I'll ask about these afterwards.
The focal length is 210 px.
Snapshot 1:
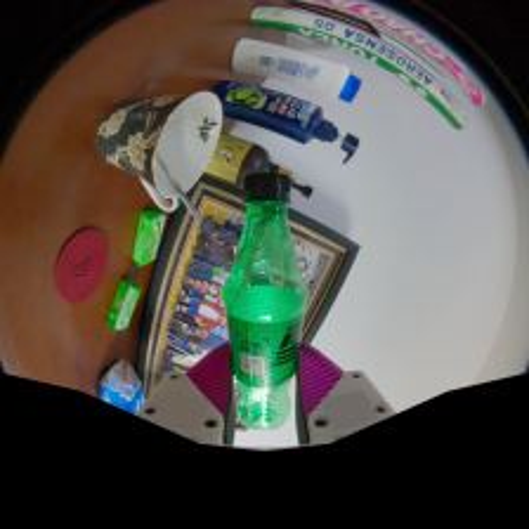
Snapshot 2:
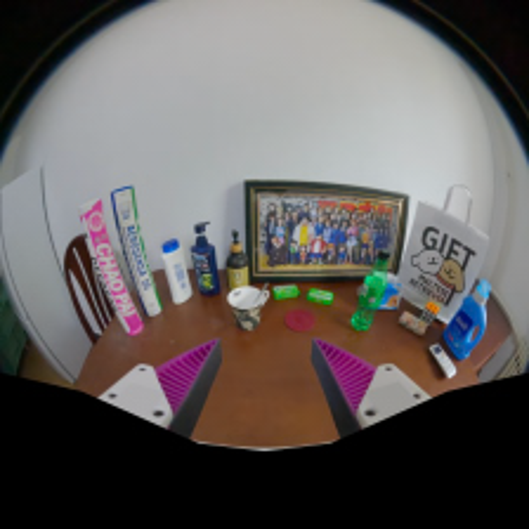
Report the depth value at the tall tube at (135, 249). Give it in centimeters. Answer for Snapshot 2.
46.4 cm
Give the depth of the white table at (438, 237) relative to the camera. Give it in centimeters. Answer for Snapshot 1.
44.3 cm
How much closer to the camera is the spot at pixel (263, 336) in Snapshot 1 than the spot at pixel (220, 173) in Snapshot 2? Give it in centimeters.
54.7 cm
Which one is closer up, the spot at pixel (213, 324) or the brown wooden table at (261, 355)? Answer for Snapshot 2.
the brown wooden table at (261, 355)
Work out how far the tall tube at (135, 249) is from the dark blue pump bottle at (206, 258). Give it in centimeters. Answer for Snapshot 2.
21.5 cm
